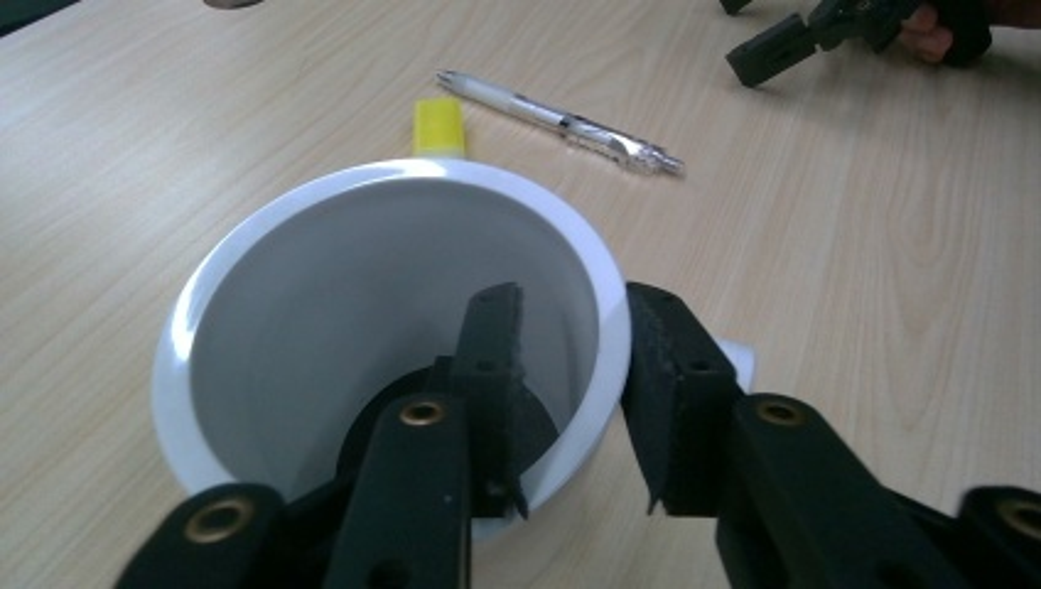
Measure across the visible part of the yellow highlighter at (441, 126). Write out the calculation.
True size ≈ 2.4 cm
Opposite edges: (413, 126), (462, 126)
Apparent size = 462 - 413 = 49 px
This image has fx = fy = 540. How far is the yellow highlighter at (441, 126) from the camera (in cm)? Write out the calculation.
Depth = focal length * true size / apparent size = 540 * 2.4 / 49 = 26.4 cm
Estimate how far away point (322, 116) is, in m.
0.291
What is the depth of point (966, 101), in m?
0.301
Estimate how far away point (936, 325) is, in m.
0.212
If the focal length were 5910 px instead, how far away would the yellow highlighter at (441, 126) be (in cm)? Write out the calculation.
Depth = focal length * true size / apparent size = 5910 * 2.4 / 49 = 289.5 cm
